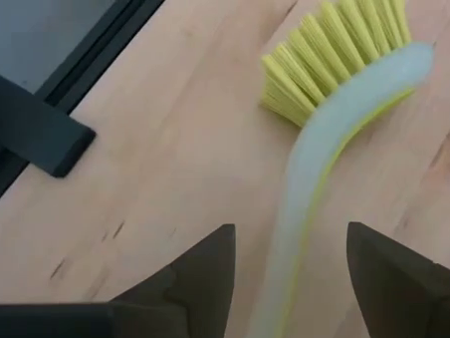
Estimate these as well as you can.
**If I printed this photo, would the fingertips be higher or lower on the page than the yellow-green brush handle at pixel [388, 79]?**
Lower.

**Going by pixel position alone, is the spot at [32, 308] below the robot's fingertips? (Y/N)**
Y.

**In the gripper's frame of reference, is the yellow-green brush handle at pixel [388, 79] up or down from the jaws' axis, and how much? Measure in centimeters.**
up by 5.0

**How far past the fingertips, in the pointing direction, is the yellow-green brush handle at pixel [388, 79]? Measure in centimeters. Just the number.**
2.8

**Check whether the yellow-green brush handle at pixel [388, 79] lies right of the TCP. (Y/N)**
Y.

